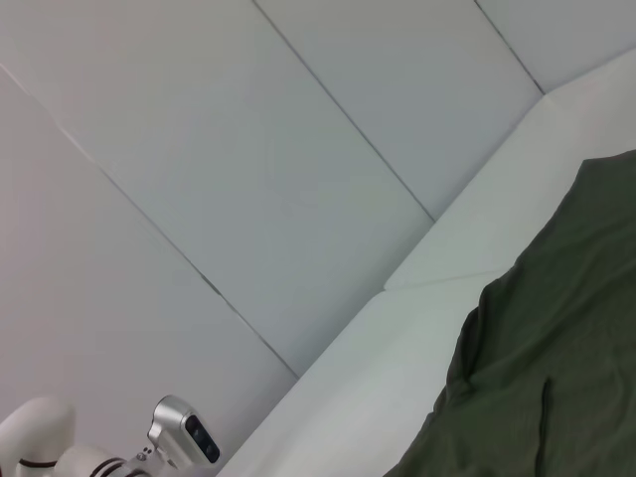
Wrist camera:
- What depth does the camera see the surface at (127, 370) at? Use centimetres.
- ~99.3 cm
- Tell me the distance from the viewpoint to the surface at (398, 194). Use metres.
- ~1.211 m
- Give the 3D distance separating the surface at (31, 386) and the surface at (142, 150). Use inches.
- ~16.3 in
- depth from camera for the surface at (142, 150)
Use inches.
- ~40.5 in
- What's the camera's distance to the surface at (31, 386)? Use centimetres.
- ~93.3 cm
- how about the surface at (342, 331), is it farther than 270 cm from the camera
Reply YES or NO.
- NO
